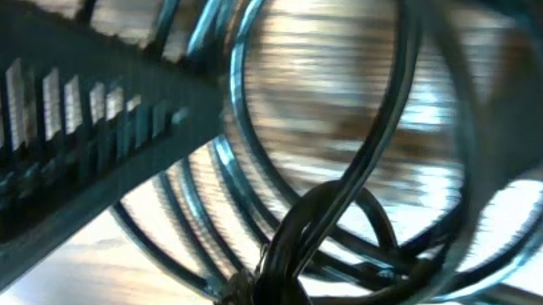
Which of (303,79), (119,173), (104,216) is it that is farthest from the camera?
(104,216)

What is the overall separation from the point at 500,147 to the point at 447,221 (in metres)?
0.03

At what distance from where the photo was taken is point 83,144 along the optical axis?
0.09 meters

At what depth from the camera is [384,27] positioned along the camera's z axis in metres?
0.10

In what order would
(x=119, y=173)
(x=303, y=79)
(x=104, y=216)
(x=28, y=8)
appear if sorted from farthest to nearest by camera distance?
(x=104, y=216) → (x=303, y=79) → (x=119, y=173) → (x=28, y=8)

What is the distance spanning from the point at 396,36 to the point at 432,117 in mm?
24

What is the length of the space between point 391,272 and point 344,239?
0.056 feet

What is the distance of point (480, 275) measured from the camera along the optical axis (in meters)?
0.13

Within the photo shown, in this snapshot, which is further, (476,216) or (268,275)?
(476,216)

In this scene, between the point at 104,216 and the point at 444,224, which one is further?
the point at 104,216

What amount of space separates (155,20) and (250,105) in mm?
38

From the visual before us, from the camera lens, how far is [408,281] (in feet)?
0.42

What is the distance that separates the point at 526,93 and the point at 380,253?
0.06 meters

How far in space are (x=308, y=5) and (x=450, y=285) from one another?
0.09 metres

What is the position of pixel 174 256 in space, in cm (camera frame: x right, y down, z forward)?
(-4.5, 4.8, 20.4)

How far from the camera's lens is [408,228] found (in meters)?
0.13

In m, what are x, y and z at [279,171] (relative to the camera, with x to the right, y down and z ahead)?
(0.003, 0.006, 0.144)

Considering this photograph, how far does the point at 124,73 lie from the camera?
0.303ft

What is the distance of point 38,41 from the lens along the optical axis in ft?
0.25

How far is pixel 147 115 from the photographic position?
3.99 inches

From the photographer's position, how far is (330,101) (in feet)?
0.40

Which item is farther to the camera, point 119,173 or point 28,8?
point 119,173

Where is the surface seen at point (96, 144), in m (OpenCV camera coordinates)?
(-0.037, -0.002, 0.093)
